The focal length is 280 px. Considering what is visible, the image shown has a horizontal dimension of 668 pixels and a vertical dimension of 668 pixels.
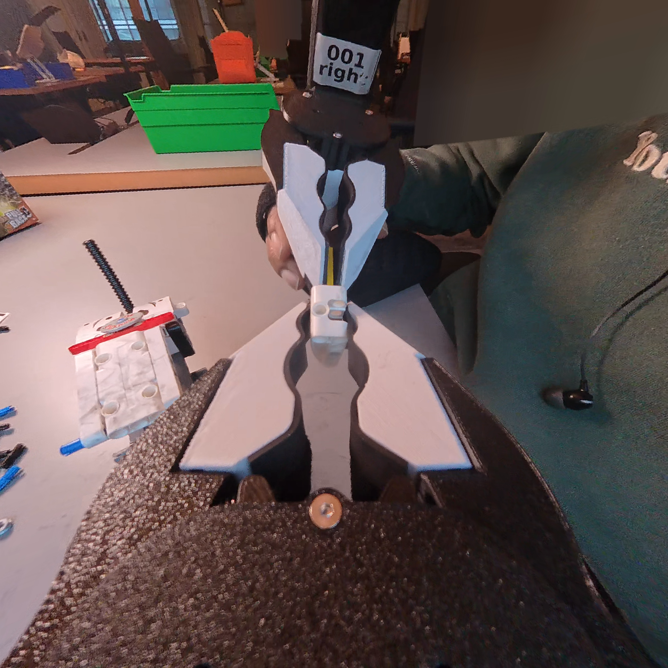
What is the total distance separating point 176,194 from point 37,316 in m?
0.347

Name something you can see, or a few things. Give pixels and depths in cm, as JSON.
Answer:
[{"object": "small white holed brick", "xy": [327, 320], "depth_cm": 11.3}, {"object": "green sweatshirt", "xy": [578, 325], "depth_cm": 16.7}, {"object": "green bin", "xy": [206, 115], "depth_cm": 57.9}, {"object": "yellow axle", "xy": [329, 265], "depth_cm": 14.8}]

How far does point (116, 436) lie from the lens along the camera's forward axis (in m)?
0.123

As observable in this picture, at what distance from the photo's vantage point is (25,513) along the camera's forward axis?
0.172 metres

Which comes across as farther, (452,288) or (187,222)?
(187,222)

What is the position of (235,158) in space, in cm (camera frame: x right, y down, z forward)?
(-20.8, -36.8, 58.9)

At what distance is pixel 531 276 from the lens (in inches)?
7.63

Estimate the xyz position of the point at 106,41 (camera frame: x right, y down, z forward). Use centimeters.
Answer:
(-308.7, -396.9, 379.9)

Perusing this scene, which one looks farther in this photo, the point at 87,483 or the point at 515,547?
the point at 87,483

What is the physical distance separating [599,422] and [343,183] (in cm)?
19.7

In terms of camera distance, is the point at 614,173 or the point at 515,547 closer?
the point at 515,547

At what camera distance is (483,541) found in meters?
0.048

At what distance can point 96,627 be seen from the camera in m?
0.039

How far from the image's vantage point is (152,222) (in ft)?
1.496

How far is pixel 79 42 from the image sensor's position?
355.2cm

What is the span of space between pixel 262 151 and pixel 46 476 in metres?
0.251

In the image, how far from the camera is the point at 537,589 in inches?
1.69

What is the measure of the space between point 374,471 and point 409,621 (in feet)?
0.112
